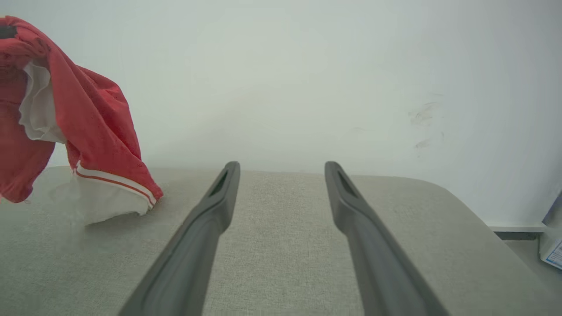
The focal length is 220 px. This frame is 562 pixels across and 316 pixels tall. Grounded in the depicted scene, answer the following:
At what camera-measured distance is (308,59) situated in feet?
1.848

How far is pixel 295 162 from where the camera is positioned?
69.0cm

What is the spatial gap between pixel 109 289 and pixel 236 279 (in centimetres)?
15.4

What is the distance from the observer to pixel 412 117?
597 mm

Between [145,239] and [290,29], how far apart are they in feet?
1.797

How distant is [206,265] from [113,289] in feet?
0.922

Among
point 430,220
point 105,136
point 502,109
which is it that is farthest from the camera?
point 502,109

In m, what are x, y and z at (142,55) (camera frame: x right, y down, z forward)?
(-0.391, -0.284, 0.595)

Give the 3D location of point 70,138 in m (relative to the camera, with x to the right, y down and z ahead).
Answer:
(-0.243, -0.020, 0.239)

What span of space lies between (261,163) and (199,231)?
2.076 ft

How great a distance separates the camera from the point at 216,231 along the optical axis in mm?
77

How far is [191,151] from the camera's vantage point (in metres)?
0.711

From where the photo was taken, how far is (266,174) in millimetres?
514

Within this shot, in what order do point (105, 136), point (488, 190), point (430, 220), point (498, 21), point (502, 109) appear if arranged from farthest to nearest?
point (488, 190), point (502, 109), point (498, 21), point (430, 220), point (105, 136)

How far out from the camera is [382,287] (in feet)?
0.186

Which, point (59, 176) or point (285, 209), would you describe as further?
point (59, 176)

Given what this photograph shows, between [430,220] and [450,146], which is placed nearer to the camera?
[430,220]

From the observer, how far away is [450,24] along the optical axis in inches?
19.68

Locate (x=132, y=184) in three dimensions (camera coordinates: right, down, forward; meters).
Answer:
(-0.224, 0.044, 0.321)

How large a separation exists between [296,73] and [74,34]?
0.653m

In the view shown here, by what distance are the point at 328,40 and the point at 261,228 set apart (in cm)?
48.1

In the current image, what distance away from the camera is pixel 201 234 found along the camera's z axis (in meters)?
0.071

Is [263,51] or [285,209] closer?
[285,209]
